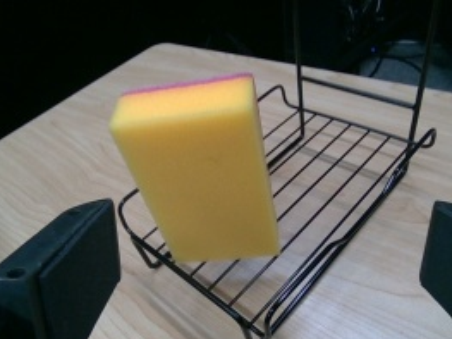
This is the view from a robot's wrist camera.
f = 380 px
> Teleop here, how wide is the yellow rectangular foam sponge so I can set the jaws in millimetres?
67 mm
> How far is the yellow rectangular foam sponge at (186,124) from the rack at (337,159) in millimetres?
206 mm
